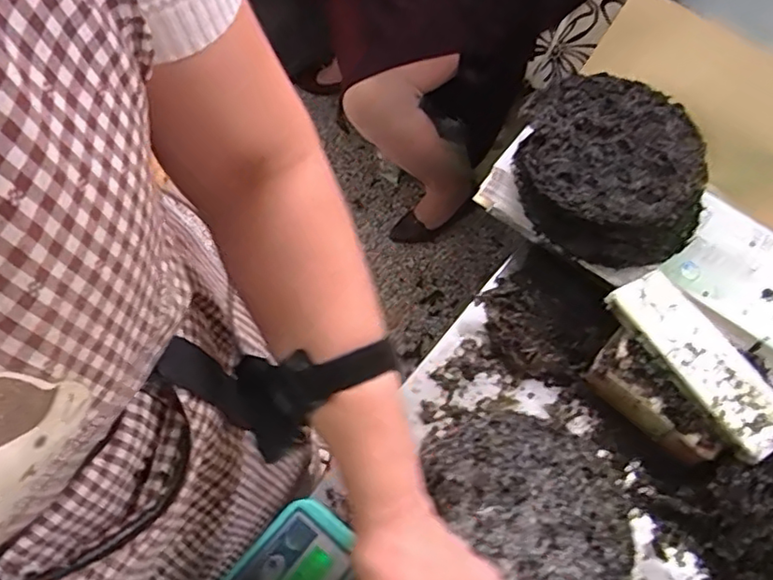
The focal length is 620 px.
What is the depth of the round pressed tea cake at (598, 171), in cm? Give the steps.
Edges: (512, 170), (707, 170)
Physical span ≈ 22.1 cm
Span in the image = 707 − 512 = 195 px
Distance from the camera = focal length × physical span ÷ span in the image = 620 × 22.1 ÷ 195 = 70.3 cm
